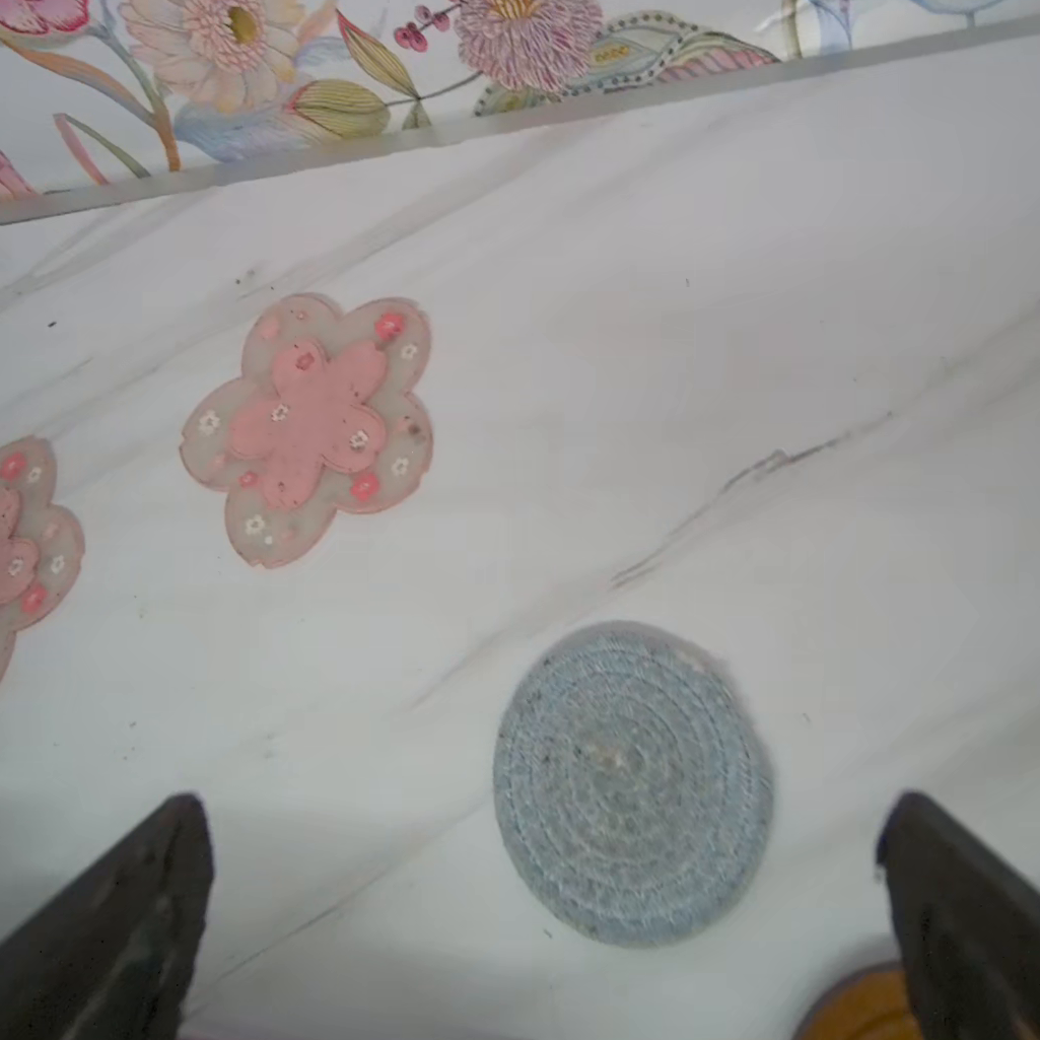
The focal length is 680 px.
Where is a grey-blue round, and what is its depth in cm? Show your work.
Pixel: (635, 792)
Edge pixels: (508, 850), (747, 723)
Size in the image = sqrt((747 - 508)**2 + (850 - 723)**2) = 271 px
Actual size ~ 10.6 cm
Distance from the camera = focal length * actual size / size in the image = 680 * 10.6 / 271 = 26.6 cm
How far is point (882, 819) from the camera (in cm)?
24.5
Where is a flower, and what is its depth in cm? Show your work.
Pixel: (527, 23)
Edge pixels: (463, 4), (597, 30)
Size in the image = sqrt((597 - 463)**2 + (30 - 4)**2) = 136 px
Actual size ~ 8.3 cm
Distance from the camera = focal length * actual size / size in the image = 680 * 8.3 / 136 = 41.5 cm
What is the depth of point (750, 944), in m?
0.24
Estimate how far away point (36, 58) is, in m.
0.46
